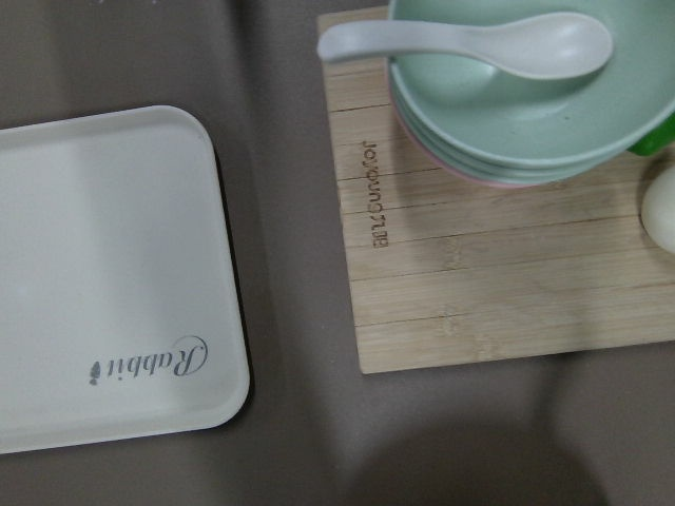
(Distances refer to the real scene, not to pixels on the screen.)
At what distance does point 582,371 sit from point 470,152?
0.213 meters

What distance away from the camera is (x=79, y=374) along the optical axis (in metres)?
0.351

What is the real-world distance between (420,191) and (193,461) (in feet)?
0.823

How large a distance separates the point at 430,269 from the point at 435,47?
0.147 meters

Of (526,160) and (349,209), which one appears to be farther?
(349,209)

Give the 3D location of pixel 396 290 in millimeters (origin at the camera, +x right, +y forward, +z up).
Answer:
(38, 326, -26)

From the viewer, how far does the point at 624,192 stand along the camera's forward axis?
319mm

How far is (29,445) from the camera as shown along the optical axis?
35.4 centimetres

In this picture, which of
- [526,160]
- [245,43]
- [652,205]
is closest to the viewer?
[526,160]

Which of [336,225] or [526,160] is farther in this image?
[336,225]

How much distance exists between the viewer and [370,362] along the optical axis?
32.9cm

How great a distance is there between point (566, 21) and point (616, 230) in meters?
0.144

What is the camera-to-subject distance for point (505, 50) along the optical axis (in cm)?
24.1

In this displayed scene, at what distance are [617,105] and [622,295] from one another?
0.485 ft

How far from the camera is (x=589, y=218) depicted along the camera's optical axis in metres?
0.320

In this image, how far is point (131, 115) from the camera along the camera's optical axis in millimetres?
340

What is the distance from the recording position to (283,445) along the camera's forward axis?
0.350 metres

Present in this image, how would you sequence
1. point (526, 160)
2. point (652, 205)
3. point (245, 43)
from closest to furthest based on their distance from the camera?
point (526, 160)
point (652, 205)
point (245, 43)

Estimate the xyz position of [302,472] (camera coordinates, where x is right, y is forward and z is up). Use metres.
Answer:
(-0.026, 0.351, -0.159)

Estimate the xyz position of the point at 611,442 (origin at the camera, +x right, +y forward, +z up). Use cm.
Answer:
(19.2, 34.3, -13.5)

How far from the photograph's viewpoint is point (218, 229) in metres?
0.342

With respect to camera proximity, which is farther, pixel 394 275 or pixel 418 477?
pixel 418 477

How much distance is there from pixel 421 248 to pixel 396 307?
0.141 feet
